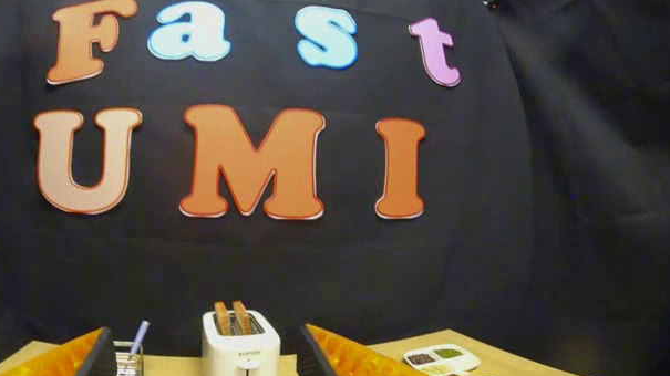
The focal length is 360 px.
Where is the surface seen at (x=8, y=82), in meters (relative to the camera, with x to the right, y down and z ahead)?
(-0.848, -0.344, 0.642)

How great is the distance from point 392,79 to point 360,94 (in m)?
0.141

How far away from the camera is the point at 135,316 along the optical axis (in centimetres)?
69.8

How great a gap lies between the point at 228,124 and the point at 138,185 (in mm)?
268

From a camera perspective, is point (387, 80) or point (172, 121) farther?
point (387, 80)

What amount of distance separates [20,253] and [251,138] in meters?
0.669

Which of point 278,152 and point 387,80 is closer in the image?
point 278,152

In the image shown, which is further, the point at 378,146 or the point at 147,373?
the point at 378,146

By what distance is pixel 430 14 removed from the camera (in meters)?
1.189

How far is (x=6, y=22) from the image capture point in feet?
2.164

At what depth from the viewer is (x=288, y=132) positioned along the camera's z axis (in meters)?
0.866

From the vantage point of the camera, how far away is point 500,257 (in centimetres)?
108.4

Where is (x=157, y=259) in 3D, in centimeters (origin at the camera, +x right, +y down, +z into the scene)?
(-38.6, 18.9, 72.7)

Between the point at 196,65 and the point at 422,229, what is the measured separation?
77.8cm

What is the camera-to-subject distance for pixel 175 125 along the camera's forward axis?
2.551ft

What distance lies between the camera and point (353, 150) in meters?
0.927

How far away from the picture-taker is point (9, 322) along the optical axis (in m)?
0.570
